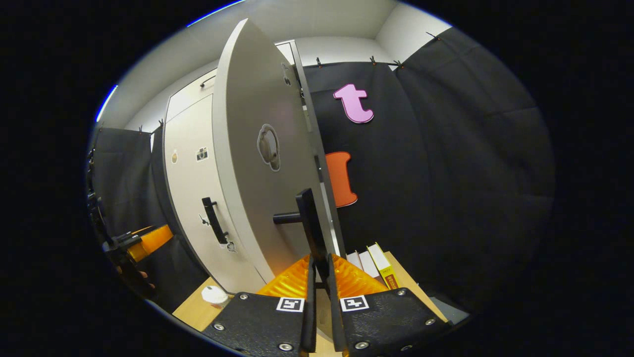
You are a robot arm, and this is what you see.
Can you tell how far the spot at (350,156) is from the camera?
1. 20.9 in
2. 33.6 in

2.

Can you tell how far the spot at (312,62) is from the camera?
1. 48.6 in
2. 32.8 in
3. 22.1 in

2.

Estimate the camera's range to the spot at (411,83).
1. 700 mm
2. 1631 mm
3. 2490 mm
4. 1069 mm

1.

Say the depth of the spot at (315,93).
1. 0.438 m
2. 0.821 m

2.

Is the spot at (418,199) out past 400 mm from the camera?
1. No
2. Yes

2.

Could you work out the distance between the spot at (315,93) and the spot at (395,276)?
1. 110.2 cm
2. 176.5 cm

1.

